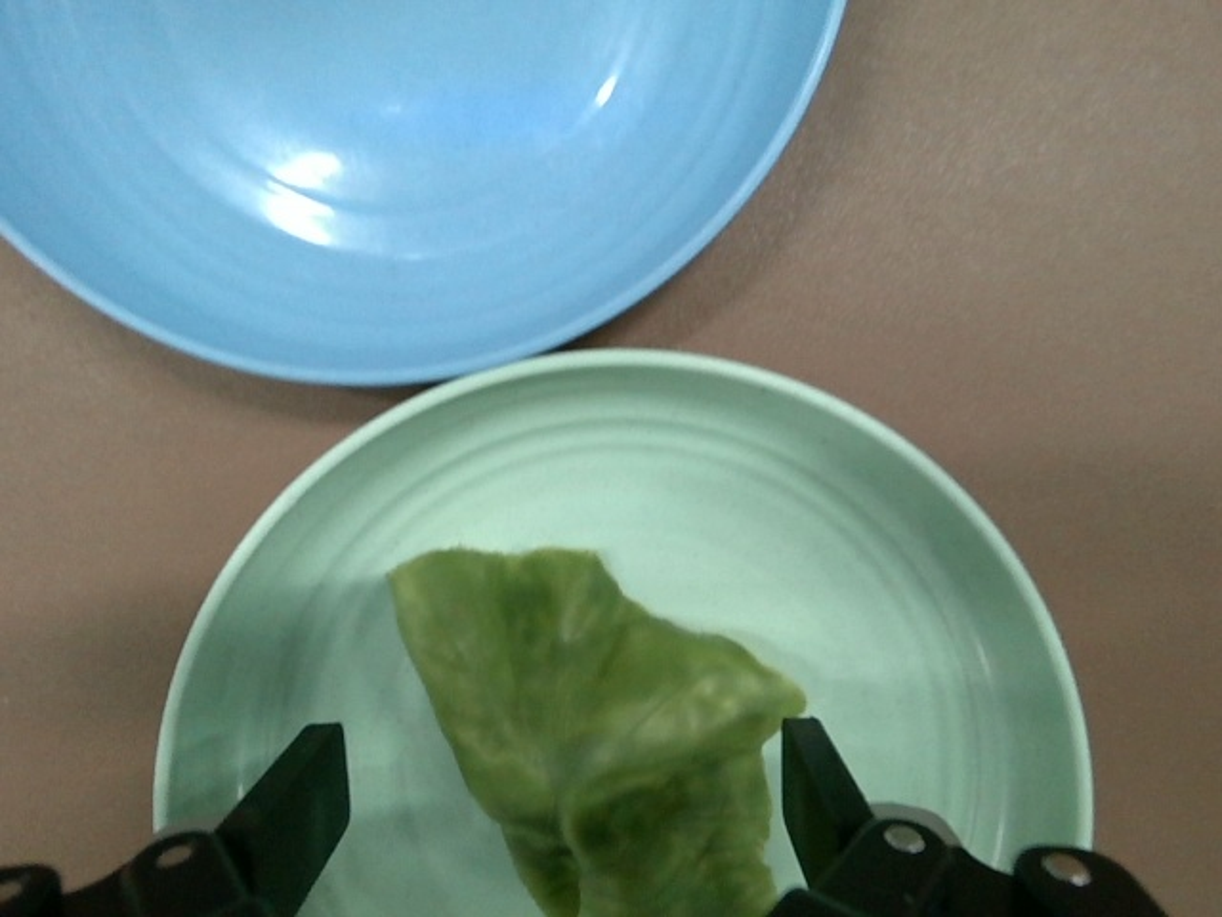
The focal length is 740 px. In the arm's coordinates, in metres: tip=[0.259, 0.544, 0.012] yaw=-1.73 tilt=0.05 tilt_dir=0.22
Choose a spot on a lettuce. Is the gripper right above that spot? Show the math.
Lettuce: at (604, 726)
Going straight down, the gripper lands at: (566, 730)
Gap right in the picture ≈ 0.008 m
Gap up in the picture ≈ 0.004 m
Picture right, in the arm's axes = (cos(yaw), sin(yaw)) = (cos(-1.73), sin(-1.73)) = (-0.159, -0.987)
Picture up, in the arm's axes = (-sin(yaw), cos(yaw)) = (0.987, -0.159)
Move = gap right × picture right + gap up × picture up = 0.008 × (-0.159, -0.987) + 0.004 × (0.987, -0.159) = (0.003, -0.009) m
Goal = tip + move = (0.259, 0.544) + (0.003, -0.009) = (0.262, 0.535) m
Distance to move = √(0.003² + (-0.009)²) = 0.009 m
Lined up (within 0.02 m)? 0.009 < 0.02, so yes
